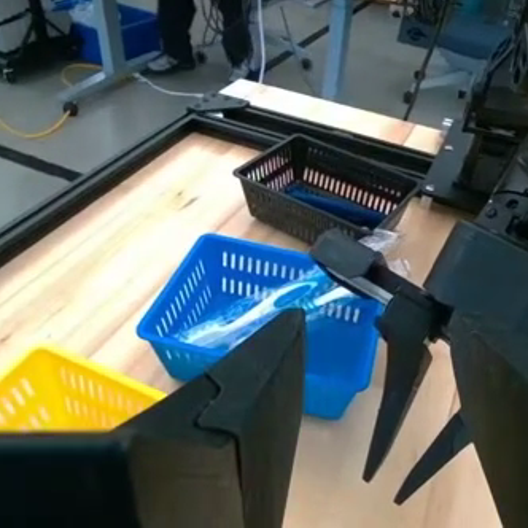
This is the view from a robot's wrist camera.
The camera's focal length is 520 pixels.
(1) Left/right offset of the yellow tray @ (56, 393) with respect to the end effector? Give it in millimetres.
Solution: 187 millimetres to the left
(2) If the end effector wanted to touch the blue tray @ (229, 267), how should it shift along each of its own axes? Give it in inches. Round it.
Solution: 4 inches to the left / 4 inches down / 12 inches forward
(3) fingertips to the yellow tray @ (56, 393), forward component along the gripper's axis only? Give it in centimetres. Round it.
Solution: around 17 centimetres
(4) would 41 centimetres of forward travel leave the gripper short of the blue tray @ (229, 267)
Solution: no
